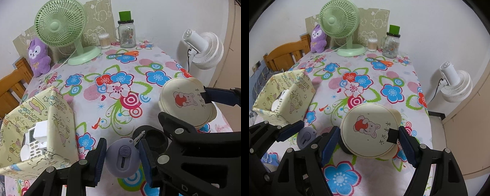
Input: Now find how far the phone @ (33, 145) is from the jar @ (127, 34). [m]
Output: 0.525 metres
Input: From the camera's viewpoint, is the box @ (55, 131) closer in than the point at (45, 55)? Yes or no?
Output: Yes
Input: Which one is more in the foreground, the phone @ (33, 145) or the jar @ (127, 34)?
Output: The phone
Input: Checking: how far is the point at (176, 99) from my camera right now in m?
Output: 0.119 metres
